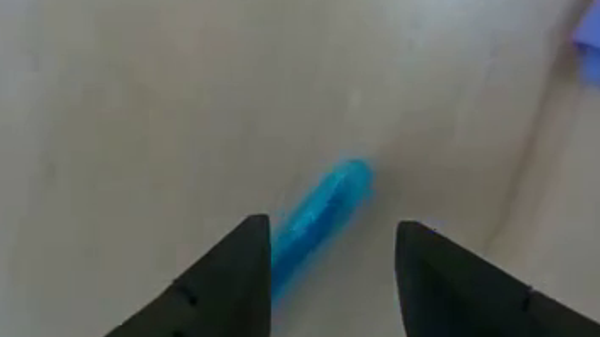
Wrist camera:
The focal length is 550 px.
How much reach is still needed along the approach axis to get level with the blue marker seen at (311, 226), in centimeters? approximately 1.5 cm
